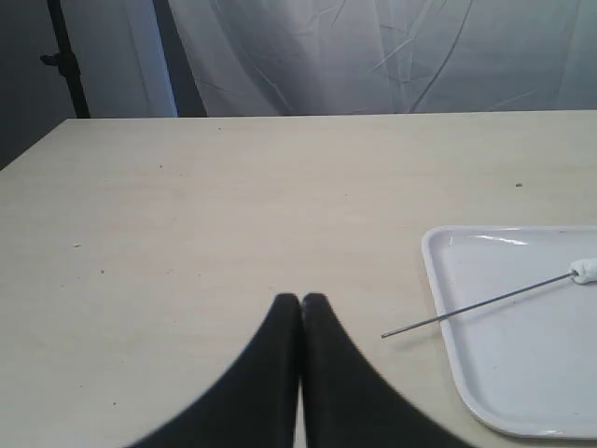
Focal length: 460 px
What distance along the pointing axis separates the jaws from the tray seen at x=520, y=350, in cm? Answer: 15.8 centimeters
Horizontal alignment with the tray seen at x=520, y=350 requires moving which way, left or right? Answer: right
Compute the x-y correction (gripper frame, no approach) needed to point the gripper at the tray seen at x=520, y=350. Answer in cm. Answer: right: 15.0 centimeters, down: 13.1 centimeters
